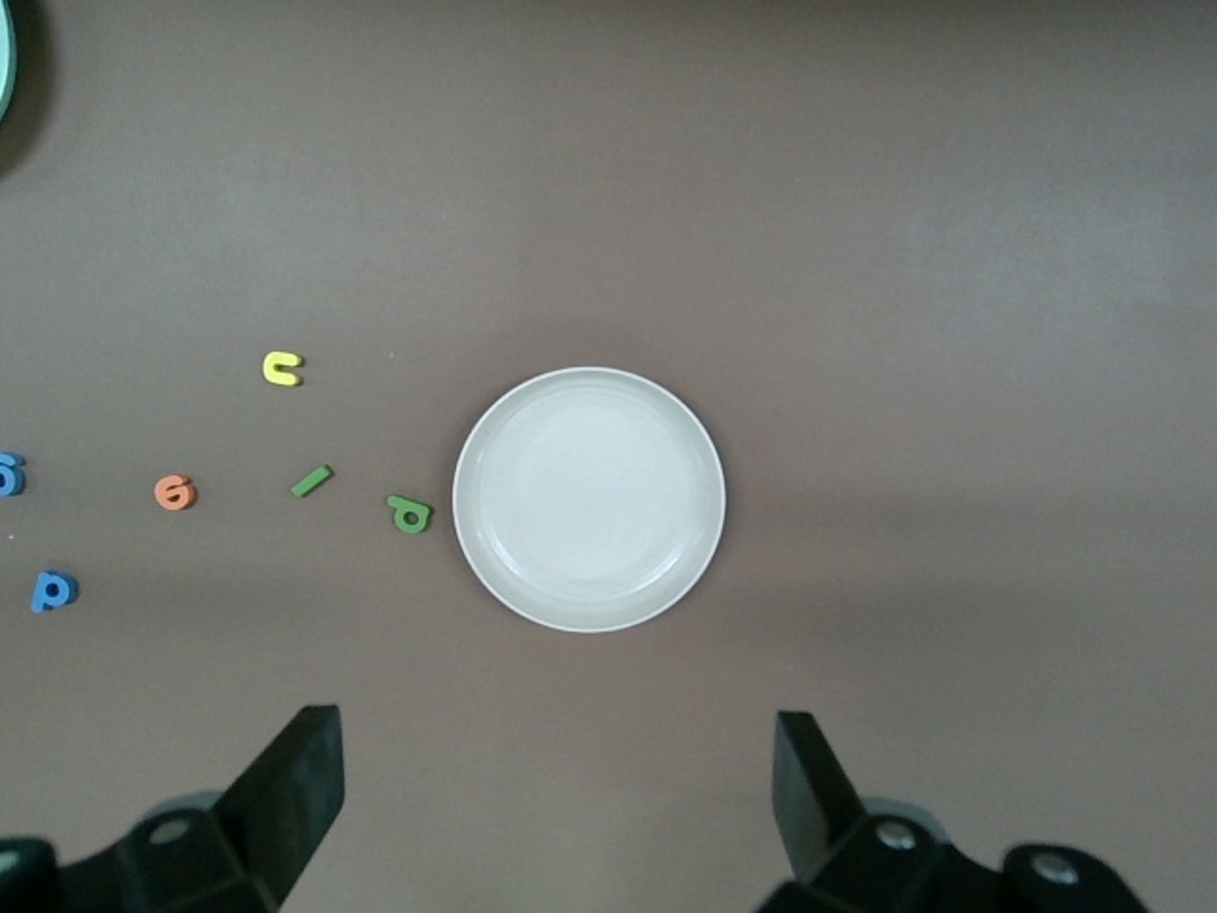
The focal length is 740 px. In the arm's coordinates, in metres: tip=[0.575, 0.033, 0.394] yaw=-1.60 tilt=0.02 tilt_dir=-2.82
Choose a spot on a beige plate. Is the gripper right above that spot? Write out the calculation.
Beige plate: pixel (588, 501)
Where the gripper would land: (590, 468)
Gap right in the picture ≈ -0.001 m
Gap up in the picture ≈ -0.025 m
Picture right, in the arm's axes = (cos(yaw), sin(yaw)) = (cos(-1.60), sin(-1.60)) = (-0.029, -1.000)
Picture up, in the arm's axes = (-sin(yaw), cos(yaw)) = (1.000, -0.029)
Move = gap right · picture right + gap up · picture up = -0.001 · (-0.029, -1.000) + (-0.025) · (1.000, -0.029) = (-0.025, 0.002) m
Goal = tip + move = (0.575, 0.033) + (-0.025, 0.002) = (0.550, 0.035) m
Length of the move = √((-0.025)² + 0.002²) = 0.025 m
Lined up (within 0.02 m)? 0.025 ≥ 0.02, so no
